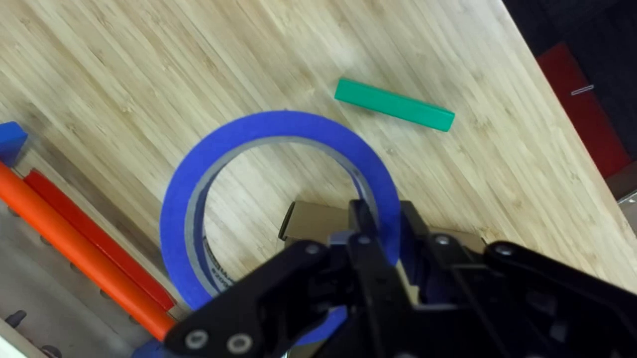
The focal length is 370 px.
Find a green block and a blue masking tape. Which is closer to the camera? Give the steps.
Green block: pixel (357, 93), depth ≈ 26.9 cm
Blue masking tape: pixel (200, 277), depth ≈ 15.2 cm
Comparison: 15.2 < 26.9
Answer: blue masking tape
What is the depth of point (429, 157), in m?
0.313
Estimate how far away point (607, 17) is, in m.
0.990
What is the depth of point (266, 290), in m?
0.099
